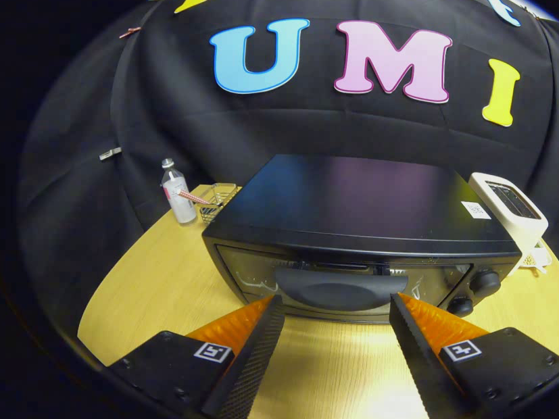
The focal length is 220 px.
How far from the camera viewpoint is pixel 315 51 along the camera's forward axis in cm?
51.1

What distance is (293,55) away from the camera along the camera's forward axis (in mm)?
535

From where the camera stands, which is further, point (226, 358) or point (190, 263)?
point (190, 263)

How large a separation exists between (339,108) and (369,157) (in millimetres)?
209

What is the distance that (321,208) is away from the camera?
21.7 centimetres

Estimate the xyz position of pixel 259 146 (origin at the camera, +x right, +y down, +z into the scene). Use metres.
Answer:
(-0.079, -0.247, 0.737)

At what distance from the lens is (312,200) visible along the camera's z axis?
0.23m

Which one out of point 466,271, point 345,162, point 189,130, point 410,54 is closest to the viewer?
point 466,271

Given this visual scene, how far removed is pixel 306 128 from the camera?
66.6 centimetres

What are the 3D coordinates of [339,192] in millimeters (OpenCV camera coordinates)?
(67, -23, 242)

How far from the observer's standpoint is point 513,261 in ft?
0.38

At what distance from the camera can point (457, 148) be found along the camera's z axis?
21.52 inches

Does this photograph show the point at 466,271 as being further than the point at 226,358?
Yes

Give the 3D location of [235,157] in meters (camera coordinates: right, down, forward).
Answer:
(-0.166, -0.210, 0.775)

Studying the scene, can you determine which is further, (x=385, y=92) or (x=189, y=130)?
(x=189, y=130)

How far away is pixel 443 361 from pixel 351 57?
2.503 feet

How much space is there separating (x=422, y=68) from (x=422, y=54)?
0.210ft

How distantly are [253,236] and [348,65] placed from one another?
0.65m

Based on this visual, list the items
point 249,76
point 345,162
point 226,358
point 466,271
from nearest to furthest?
point 226,358, point 466,271, point 345,162, point 249,76

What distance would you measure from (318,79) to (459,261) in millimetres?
674

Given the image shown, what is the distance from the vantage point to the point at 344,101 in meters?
0.58

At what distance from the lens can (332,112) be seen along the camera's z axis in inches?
24.25

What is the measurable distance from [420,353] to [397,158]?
71.2 cm
